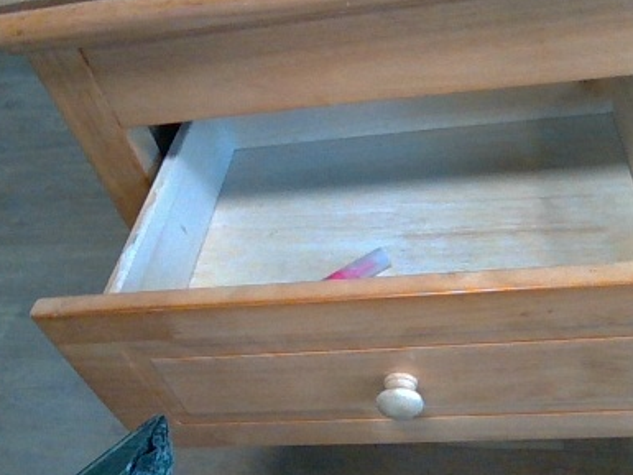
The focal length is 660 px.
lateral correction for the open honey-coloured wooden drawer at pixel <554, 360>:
right
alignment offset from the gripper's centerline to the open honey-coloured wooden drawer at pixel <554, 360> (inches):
right by 3.3, down by 5.1
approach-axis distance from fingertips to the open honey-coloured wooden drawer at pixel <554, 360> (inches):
7.6
